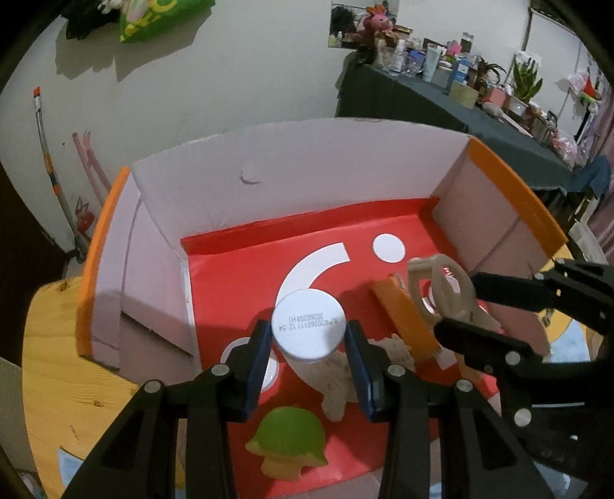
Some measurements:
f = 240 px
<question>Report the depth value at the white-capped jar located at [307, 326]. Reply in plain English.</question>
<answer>It's roughly 115mm from the lens.</answer>
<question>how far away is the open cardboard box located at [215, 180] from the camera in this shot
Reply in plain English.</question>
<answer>It's 138mm away.</answer>
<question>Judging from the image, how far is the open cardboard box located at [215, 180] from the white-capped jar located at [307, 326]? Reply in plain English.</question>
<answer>approx 107mm</answer>
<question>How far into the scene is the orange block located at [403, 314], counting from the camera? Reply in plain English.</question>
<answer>163mm or so.</answer>
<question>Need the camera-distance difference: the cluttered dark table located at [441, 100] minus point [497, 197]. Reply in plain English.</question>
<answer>Just about 300mm.</answer>
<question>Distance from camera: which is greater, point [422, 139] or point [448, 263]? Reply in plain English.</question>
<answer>Farther: point [422, 139]</answer>
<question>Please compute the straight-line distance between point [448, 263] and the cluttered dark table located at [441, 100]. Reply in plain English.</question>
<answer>Best guess: 635mm.</answer>
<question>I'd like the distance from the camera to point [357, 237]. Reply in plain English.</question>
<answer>It's about 212mm away.</answer>
